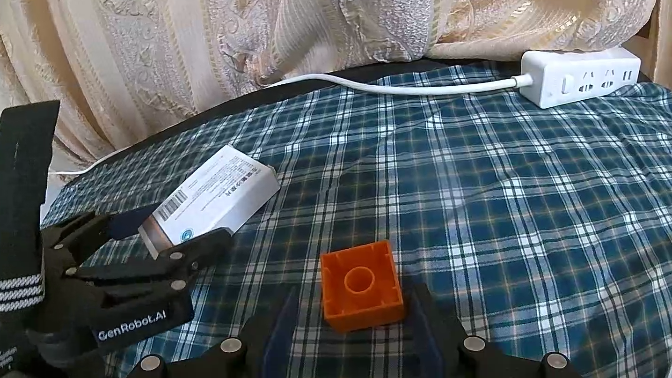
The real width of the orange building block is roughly 3.1 centimetres.
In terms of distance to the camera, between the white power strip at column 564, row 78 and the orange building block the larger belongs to the white power strip.
